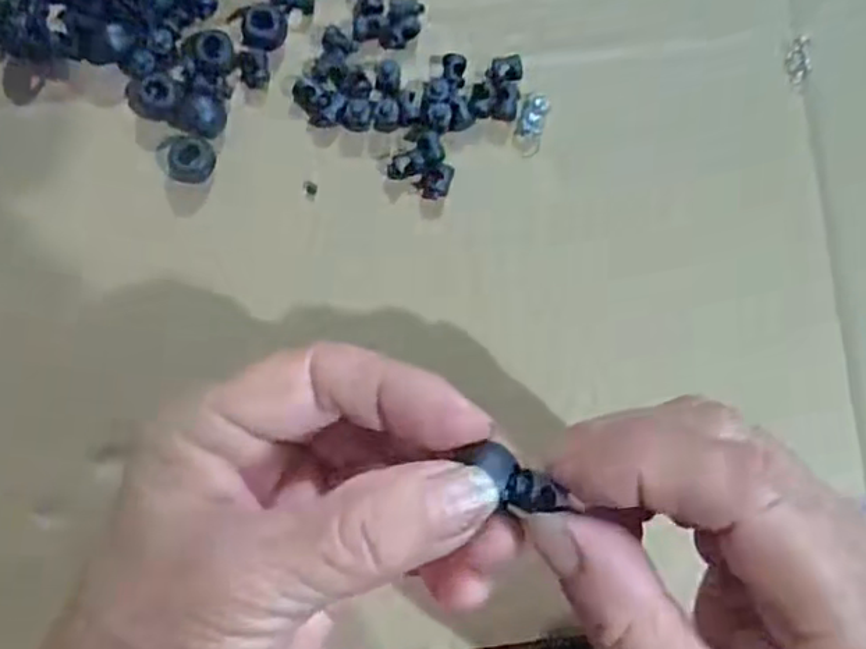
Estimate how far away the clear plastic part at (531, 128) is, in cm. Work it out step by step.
Edges: (542, 94), (525, 156)
True span ≈ 2.3 cm
Apparent span = sqrt((542 - 525)^2 + (156 - 94)^2) = 64 px
Focal length ≈ 790 px
Distance = focal length * true span / apparent span = 790 * 2.3 / 64 = 28.4 cm
